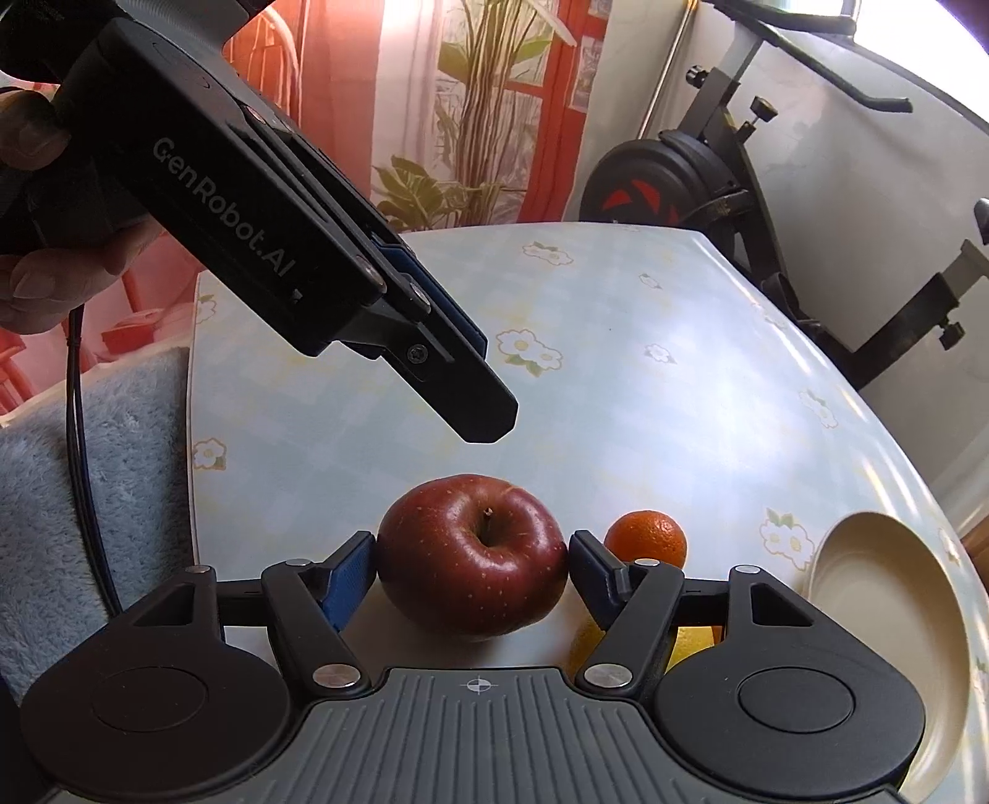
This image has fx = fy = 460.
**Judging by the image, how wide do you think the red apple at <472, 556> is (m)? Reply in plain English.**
The red apple at <472, 556> has a width of 0.055 m.

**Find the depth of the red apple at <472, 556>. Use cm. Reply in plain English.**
The red apple at <472, 556> appears at a camera distance of 12.1 cm.

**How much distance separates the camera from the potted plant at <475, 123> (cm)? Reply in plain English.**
Measured from the camera, the potted plant at <475, 123> is 61.3 cm away.

